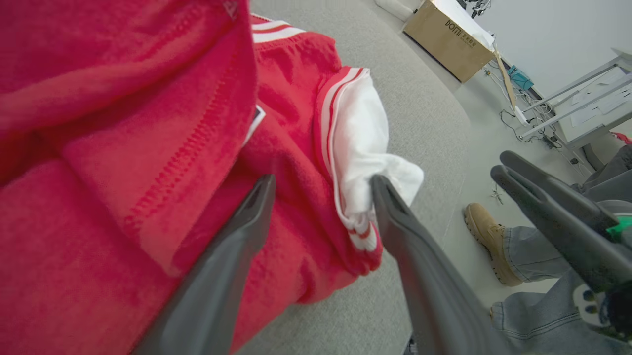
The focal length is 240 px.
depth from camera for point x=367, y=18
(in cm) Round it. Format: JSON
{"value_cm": 36}
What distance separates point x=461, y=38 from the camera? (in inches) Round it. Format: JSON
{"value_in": 61}
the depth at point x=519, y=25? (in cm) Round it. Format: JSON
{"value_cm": 266}
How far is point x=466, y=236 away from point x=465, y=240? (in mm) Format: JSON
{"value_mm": 23}
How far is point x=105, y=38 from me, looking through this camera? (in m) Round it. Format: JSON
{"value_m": 0.07}
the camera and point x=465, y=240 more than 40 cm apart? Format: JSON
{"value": true}
